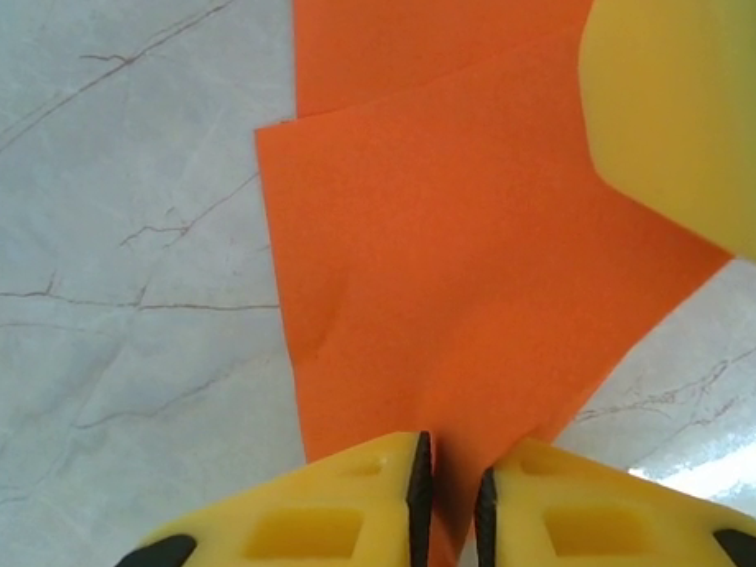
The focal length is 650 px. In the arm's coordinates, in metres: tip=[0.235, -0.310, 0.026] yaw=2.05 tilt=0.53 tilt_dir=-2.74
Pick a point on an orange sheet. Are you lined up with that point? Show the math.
Orange sheet: at (467, 281)
Spot straight below the gripper: (451, 465)
Error right in the image ≈ 0.004 m
Error up in the image ≈ 0.026 m
Image right, in the arm's axes = (cos(yaw), sin(yaw)) = (cos(2.05), sin(2.05)) = (-0.461, 0.887)
Image up, in the arm's axes = (-sin(yaw), cos(yaw)) = (-0.887, -0.461)
Move = error right × image right + error up × image up = 0.004 × (-0.461, 0.887) + 0.026 × (-0.887, -0.461) = (-0.025, -0.008) m
New position = tip + move = (0.235, -0.310) + (-0.025, -0.008) = (0.210, -0.318) m
Length of the move = √((-0.025)² + (-0.008)²) = 0.026 m
Lined up (within 0.02 m)? 0.026 ≥ 0.02, so no
